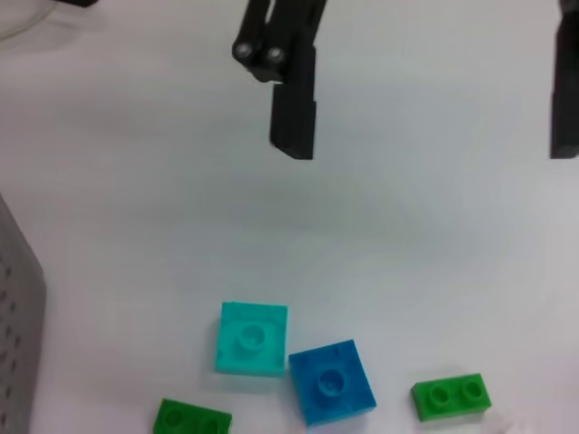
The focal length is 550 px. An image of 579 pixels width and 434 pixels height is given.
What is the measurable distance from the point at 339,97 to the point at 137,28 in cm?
14.7

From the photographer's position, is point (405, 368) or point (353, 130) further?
point (353, 130)

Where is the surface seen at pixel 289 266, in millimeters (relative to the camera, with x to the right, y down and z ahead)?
(3, 24, 286)

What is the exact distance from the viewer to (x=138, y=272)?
0.280m

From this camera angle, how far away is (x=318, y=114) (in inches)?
13.63

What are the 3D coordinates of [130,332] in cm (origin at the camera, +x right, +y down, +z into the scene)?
(-7.2, 5.3, 26.3)

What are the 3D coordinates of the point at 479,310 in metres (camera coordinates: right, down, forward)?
(0.099, 0.045, 0.279)

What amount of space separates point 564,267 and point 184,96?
0.790ft

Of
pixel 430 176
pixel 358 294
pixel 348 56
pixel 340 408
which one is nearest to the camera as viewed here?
pixel 340 408

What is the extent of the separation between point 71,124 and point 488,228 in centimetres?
24.7

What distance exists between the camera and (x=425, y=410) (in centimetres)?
24.4

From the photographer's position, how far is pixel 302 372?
0.812 ft

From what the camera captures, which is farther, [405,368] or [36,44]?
[36,44]

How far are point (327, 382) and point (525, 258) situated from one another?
13.1 centimetres

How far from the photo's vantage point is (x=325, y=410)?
23.9 cm

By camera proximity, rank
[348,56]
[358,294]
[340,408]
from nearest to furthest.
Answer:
[340,408] → [358,294] → [348,56]

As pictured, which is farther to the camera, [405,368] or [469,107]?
[469,107]

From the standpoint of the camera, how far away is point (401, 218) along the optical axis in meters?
0.306

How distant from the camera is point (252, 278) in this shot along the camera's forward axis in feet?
0.922

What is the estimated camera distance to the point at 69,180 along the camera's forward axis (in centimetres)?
30.9

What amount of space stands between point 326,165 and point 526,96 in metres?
0.149

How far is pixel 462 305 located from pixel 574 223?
0.290 ft

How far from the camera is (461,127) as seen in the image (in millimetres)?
346
